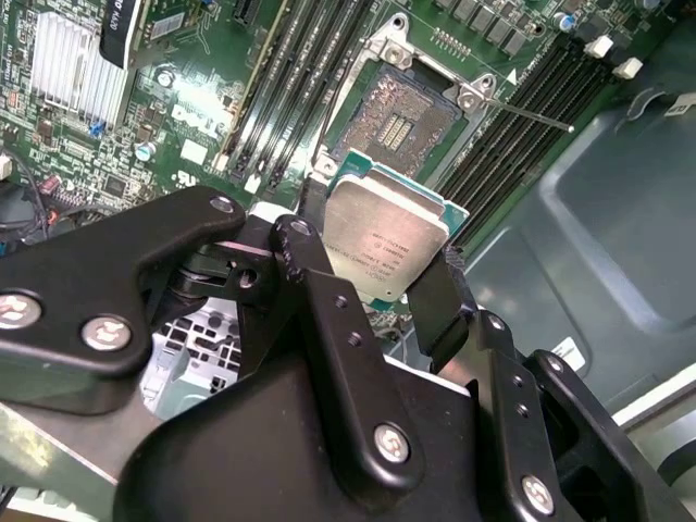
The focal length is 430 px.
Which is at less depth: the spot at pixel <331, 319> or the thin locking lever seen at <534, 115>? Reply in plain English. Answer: Pretty sure it's the spot at pixel <331, 319>.
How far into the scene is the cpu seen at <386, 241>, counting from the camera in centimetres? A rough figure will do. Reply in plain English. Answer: 15cm from the camera.
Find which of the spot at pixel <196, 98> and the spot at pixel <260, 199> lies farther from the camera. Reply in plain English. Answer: It's the spot at pixel <260, 199>.
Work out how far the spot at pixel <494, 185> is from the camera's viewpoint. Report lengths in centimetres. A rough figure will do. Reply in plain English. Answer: Roughly 26cm.
